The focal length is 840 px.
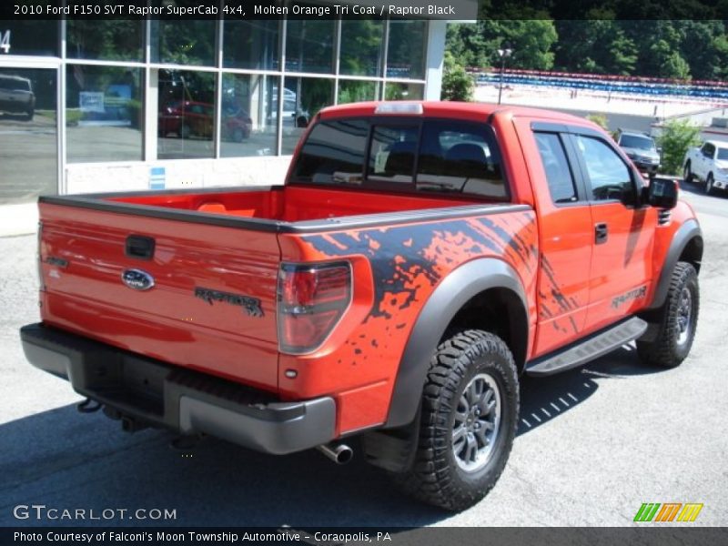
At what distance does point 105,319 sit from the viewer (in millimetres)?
3756

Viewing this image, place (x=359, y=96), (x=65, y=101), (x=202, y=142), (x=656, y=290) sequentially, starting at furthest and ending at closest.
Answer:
1. (x=359, y=96)
2. (x=202, y=142)
3. (x=65, y=101)
4. (x=656, y=290)

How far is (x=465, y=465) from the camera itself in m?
3.96

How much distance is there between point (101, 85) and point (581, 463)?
970cm

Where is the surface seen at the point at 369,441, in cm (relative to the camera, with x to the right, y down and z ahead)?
(2, 73, 363)

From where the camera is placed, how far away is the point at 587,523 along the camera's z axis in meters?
3.91

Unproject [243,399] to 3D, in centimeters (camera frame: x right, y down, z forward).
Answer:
(-46, 48, 319)

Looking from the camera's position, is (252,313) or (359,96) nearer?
(252,313)

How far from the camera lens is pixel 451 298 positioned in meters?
3.68

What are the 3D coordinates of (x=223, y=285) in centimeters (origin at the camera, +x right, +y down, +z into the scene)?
(-55, 5, 327)

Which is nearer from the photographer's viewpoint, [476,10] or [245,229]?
[245,229]

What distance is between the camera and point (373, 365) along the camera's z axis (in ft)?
11.0

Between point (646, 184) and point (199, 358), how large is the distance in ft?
12.6

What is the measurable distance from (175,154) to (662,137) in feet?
80.0

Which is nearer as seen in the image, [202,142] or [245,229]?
[245,229]

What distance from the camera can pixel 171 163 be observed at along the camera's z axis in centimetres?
1312

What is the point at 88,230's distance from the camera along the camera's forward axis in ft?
12.3

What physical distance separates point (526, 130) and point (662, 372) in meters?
2.68

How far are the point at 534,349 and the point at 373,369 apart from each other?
149 cm

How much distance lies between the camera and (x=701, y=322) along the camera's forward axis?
8.20 metres

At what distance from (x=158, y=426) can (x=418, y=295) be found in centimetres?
122

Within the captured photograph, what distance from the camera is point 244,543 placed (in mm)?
3604

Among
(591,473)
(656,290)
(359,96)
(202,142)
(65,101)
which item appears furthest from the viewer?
(359,96)
